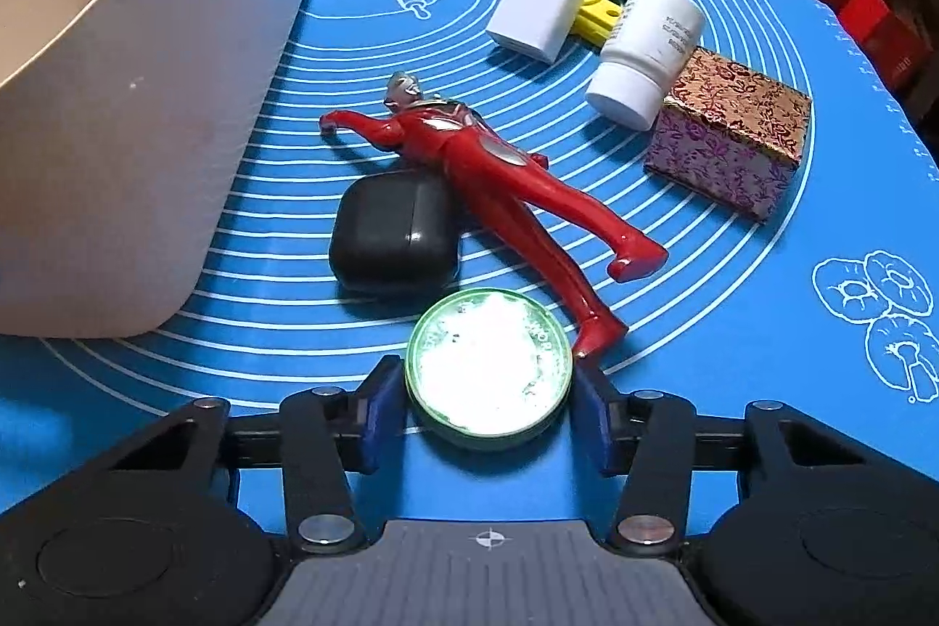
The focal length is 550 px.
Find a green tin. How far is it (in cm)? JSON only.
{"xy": [488, 366], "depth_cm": 15.5}
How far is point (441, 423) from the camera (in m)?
0.145
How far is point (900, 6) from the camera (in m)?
0.684
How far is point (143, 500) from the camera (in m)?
0.055
